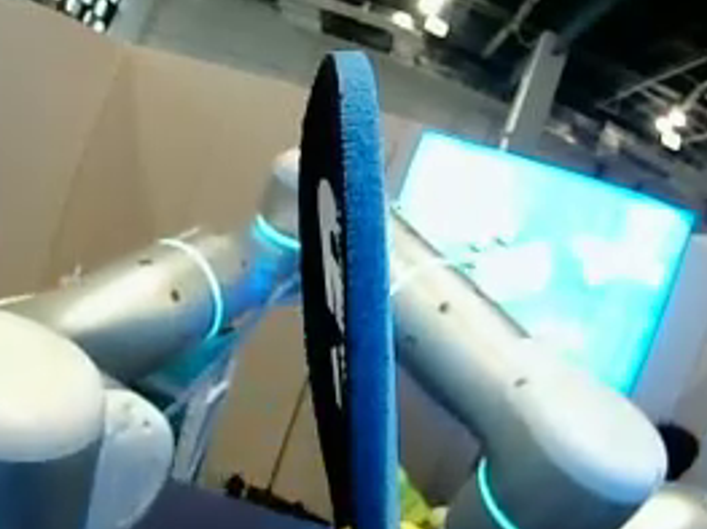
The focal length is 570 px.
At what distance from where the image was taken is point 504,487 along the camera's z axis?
1.227 ft

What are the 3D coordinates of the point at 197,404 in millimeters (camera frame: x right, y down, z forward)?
(-535, 468, 1846)

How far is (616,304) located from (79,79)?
100.94 inches

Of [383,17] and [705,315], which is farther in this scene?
[383,17]

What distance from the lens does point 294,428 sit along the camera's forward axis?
2418 mm

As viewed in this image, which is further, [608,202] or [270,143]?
[270,143]

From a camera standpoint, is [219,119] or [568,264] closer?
[568,264]

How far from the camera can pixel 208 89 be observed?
8.303ft

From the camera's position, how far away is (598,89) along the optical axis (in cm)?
726.1

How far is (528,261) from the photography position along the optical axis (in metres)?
1.852

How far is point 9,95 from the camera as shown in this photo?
7.293 feet

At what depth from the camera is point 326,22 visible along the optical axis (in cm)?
830.0

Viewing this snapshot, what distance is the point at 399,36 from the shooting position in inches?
321.76

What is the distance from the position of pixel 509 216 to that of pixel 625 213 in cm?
40.3

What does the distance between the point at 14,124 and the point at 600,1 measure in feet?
19.634

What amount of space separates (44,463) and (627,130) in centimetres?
888.7

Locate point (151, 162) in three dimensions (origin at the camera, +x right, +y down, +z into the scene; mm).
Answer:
(-957, -494, 2560)

